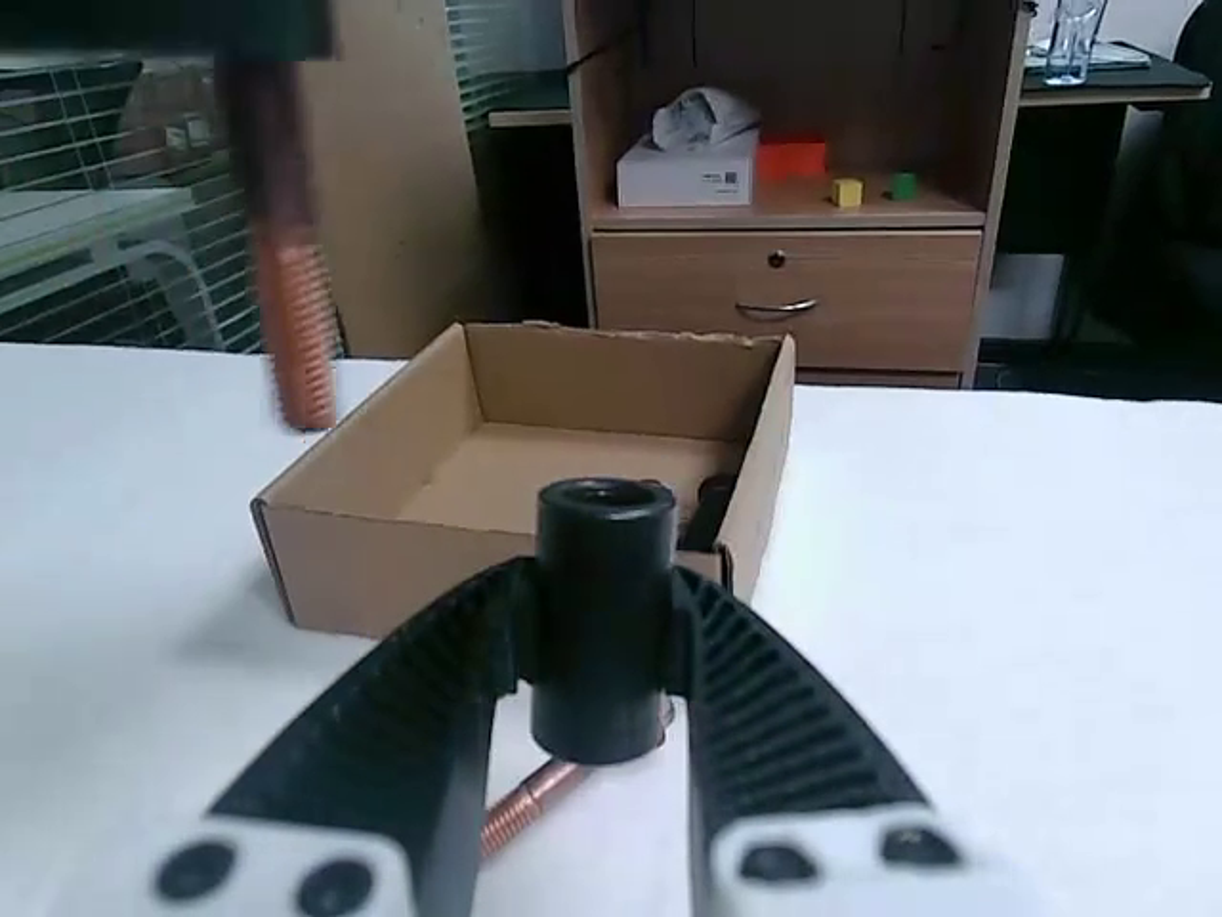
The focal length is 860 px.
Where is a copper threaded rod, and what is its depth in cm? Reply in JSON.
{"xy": [535, 803], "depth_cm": 22.0}
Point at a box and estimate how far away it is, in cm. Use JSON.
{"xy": [382, 528], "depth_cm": 26.3}
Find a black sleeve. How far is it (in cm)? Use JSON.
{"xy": [606, 612], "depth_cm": 12.1}
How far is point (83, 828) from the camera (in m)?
0.23
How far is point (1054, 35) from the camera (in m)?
1.46
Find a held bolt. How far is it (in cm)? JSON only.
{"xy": [287, 266], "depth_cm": 12.1}
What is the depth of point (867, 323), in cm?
122.3
